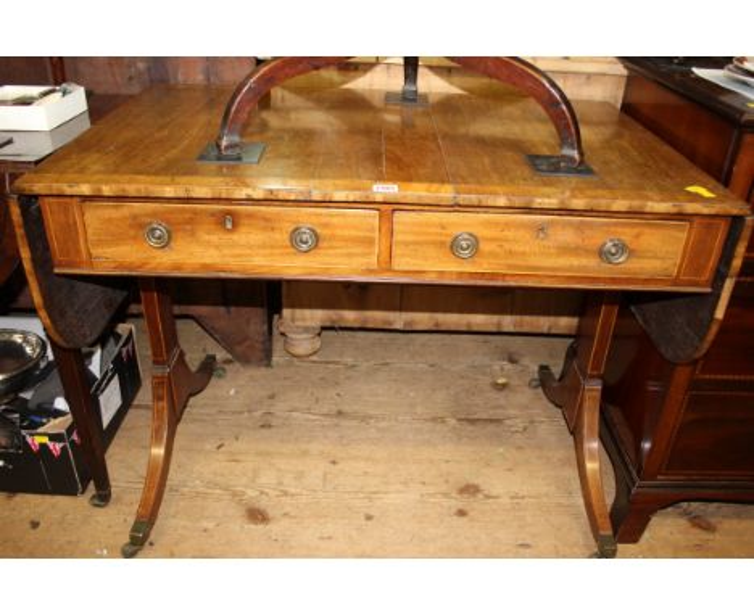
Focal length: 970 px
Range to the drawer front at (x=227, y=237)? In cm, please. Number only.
128.1
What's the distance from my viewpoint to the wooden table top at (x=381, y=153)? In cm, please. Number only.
133.2
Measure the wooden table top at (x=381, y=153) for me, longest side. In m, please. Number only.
0.965
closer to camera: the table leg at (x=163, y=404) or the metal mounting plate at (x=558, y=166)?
metal mounting plate
